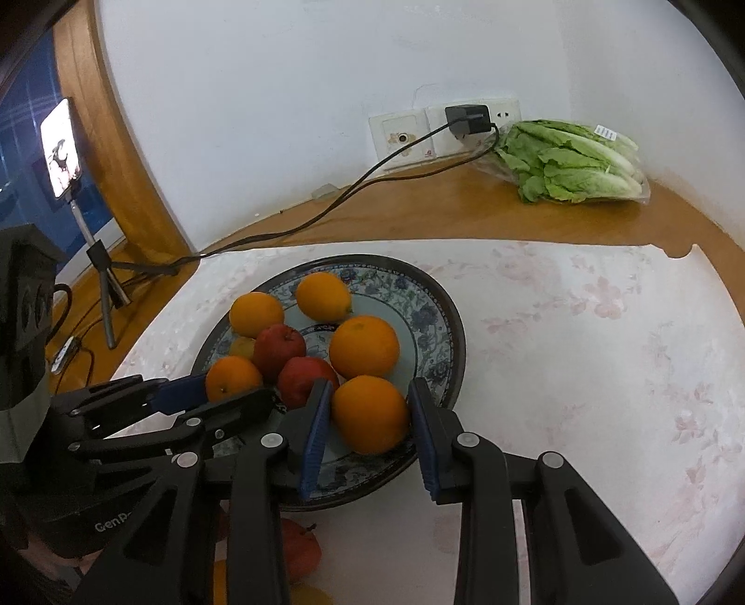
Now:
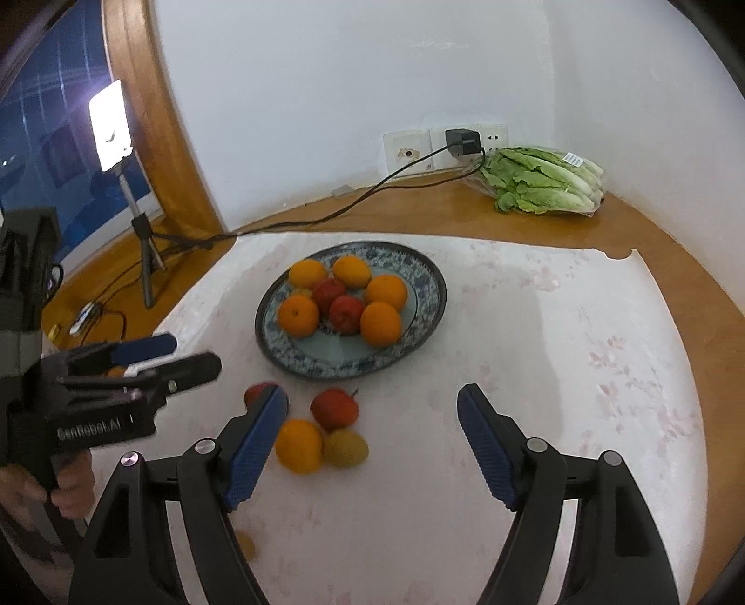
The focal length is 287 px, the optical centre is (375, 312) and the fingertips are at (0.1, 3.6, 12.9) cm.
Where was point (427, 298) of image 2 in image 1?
[433, 350]
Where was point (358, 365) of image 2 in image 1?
[328, 484]
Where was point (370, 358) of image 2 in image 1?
[347, 472]
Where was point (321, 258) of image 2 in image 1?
[279, 286]
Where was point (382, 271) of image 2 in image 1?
[363, 302]
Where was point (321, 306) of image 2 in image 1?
[265, 373]
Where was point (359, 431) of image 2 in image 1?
[323, 586]
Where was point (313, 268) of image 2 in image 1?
[260, 307]
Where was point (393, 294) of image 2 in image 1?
[374, 349]
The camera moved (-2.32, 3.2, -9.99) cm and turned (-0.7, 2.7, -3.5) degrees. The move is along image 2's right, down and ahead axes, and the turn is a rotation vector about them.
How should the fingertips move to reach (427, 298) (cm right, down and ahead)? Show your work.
Match in image 1: (433, 350)
Lens distortion: small
Corrected for the turn = (433, 350) rotated by (0.7, -2.7, 3.5) degrees = (417, 349)
Disparity in y = 349 - 298 = 51 px
Pixels from centre = 349 - 312 = 37 px
Depth = (focal length × move down - pixels from centre × move ahead) / disparity = (287 × 3.2 - 37 × (-9.99)) / 51 = (918.4 - (-369.63)) / 51 = 1288.03 / 51 = 25.3 cm
Right of the camera = (x - centre x) × depth / focal length = (427 - 375) × 25.3 / 287 = 4.6 cm
Down from the camera = (y - centre y) × depth / focal length = (298 - 312) × 25.3 / 287 = -1.2 cm
From the fingertips = (right, down, depth) - fingertips = (4.6, -1.2, 25.3) - (0.1, 3.6, 12.9) = (4.5, -4.8, 12.4) cm
If I closed now, would that point be between the fingertips? no
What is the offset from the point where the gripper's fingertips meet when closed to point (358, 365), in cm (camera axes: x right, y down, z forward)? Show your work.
Match in image 1: (328, 484)
Lens distortion: too large to triangulate
Depth ≈ 21.2 cm
Right of the camera = (x - centre x) × depth / focal length = (358 - 375) × 21.2 / 287 = -1.3 cm
Down from the camera = (y - centre y) × depth / focal length = (365 - 312) × 21.2 / 287 = 3.9 cm
From the fingertips = (right, down, depth) - fingertips = (-1.3, 3.9, 21.2) - (0.1, 3.6, 12.9) = (-1.4, 0.3, 8.3) cm
If I closed now, would that point be between the fingertips? no
